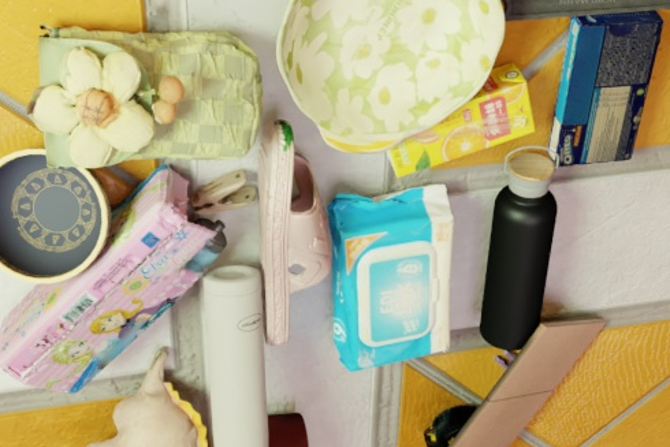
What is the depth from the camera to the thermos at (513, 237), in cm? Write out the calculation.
Edges: (534, 145), (505, 352)
Actual size across the line of sight ≈ 20.4 cm
Apparent size = √((534 − 505)² + (352 − 145)²) = 209 px
Focal length ≈ 1250 px
Depth = focal length × actual size ÷ apparent size = 1250 × 20.4 ÷ 209 = 122.0 cm
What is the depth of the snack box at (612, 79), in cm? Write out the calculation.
Edges: (618, 13), (590, 163)
Actual size across the line of sight ≈ 14.1 cm
Apparent size = √((618 − 590)² + (163 − 13)²) = 153 px
Depth = focal length × actual size ÷ apparent size = 1250 × 14.1 ÷ 153 = 115.2 cm
